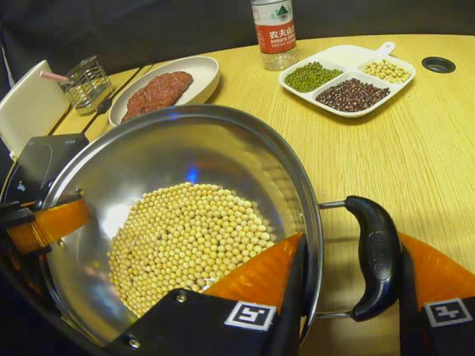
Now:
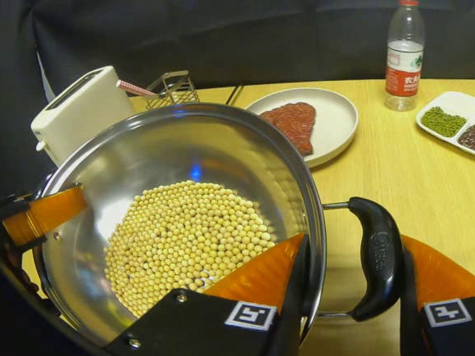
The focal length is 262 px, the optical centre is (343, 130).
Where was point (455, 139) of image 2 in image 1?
[313, 94]
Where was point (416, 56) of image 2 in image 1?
[277, 7]
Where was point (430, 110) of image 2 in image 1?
[304, 66]
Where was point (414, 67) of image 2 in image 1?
[278, 19]
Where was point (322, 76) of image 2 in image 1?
[221, 47]
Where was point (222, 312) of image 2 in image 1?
on the gripper
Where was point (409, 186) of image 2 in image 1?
hidden
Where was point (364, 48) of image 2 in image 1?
hidden
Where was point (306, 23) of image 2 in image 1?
out of view
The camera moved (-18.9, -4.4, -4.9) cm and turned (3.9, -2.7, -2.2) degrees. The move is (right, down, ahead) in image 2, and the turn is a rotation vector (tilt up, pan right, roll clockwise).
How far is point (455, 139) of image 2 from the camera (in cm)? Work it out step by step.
Same point in image 1: (313, 94)
Lens distortion: too large to triangulate
Depth by eye ~ 37.1 cm
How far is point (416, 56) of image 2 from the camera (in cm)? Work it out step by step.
Same point in image 1: (277, 7)
Lens distortion: too large to triangulate
Depth by eye ~ 40.1 cm
